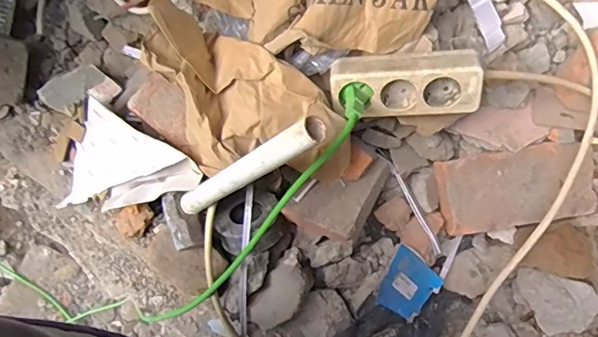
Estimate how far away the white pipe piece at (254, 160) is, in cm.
50.1
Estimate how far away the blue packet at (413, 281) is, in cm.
62.9
